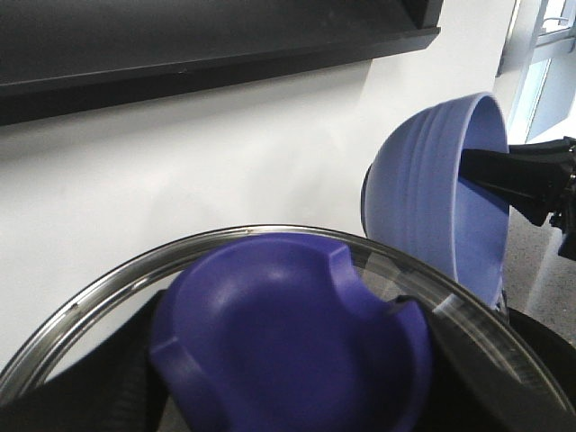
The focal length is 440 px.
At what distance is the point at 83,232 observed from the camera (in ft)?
1.13

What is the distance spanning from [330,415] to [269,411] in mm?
13

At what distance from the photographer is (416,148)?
0.843 ft

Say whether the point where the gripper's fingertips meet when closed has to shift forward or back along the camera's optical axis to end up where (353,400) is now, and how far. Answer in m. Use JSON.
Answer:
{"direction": "back", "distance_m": 0.019}

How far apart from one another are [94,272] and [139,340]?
0.969ft

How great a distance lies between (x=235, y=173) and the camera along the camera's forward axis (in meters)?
0.44

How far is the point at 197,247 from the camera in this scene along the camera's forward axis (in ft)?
0.60

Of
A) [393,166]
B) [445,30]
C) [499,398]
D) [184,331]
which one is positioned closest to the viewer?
[499,398]

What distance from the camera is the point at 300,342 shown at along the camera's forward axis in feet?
0.35

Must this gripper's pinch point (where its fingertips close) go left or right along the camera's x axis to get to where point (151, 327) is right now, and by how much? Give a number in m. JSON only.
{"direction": "left", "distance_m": 0.031}

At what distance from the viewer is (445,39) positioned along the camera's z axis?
641 millimetres

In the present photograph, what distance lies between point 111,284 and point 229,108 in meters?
0.27

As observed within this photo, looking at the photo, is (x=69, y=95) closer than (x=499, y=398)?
No

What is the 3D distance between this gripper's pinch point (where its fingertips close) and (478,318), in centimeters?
9.3

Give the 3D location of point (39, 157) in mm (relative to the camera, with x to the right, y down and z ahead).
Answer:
(-170, -28, 305)

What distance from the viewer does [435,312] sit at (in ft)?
0.33

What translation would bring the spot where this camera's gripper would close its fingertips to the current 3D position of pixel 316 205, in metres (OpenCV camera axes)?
(0.036, -0.023, 0.447)

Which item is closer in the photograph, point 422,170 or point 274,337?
point 274,337

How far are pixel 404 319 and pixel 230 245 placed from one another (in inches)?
1.86

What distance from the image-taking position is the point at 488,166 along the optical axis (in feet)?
1.13

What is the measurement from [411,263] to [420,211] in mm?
63

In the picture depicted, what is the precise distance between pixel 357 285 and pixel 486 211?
28.3 centimetres

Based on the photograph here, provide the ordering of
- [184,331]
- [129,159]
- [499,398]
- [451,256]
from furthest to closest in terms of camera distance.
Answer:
1. [129,159]
2. [451,256]
3. [184,331]
4. [499,398]

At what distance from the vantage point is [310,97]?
48.5 centimetres

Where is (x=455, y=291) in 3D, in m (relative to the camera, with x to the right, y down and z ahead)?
(0.069, 0.038, 0.183)

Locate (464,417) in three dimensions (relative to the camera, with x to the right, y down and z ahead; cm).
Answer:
(3.4, 4.2, 8.7)

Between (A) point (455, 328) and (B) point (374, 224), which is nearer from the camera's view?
(A) point (455, 328)
